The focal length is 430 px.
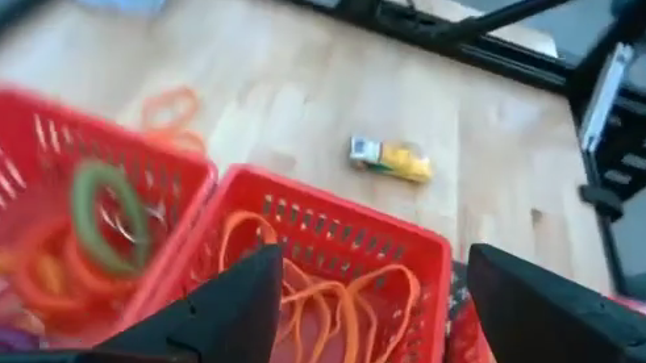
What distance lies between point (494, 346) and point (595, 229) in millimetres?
496

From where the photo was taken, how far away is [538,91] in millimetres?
641

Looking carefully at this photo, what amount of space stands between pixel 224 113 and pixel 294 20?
0.21m

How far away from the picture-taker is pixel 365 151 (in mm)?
462

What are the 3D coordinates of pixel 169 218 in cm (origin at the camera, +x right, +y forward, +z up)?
(-8.1, 22.6, -2.0)

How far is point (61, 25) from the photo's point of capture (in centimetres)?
50.4

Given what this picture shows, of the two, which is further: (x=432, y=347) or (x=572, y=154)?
(x=572, y=154)

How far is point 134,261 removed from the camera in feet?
0.68

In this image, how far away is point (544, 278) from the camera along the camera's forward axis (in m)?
0.08

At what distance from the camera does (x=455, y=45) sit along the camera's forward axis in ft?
2.07

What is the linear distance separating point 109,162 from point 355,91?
38.1cm

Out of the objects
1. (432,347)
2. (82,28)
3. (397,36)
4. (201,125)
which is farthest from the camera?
(397,36)

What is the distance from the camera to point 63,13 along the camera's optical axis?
0.52 metres

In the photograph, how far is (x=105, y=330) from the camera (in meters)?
0.19

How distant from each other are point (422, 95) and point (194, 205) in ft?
1.48

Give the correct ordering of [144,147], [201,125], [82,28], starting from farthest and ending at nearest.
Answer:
1. [82,28]
2. [201,125]
3. [144,147]

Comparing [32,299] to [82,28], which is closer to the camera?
[32,299]

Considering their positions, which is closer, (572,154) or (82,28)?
(82,28)

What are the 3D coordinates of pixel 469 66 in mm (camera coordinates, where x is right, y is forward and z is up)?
(222, 638, 175)

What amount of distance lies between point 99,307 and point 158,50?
40.0 cm

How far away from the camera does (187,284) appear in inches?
6.96

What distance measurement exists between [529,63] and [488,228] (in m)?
0.34

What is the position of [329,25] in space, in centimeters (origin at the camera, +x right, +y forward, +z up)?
(1.0, 62.1, 22.7)
